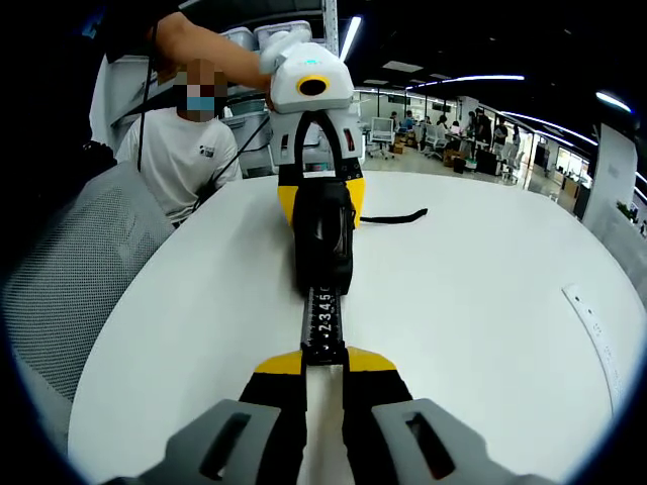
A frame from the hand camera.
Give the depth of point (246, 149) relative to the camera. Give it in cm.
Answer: 109.0 centimetres
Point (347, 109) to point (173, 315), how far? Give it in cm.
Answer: 26.7 centimetres
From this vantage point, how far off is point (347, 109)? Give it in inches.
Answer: 7.3 inches
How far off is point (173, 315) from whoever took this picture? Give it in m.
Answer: 0.158 metres
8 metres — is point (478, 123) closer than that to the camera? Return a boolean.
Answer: True
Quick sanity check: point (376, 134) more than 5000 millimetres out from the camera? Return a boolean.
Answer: False
